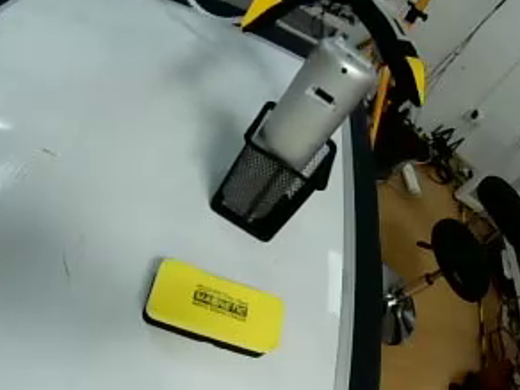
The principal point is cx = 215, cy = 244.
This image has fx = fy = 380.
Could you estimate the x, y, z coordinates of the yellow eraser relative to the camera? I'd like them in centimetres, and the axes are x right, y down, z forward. -1.5, 4.7, 28.7
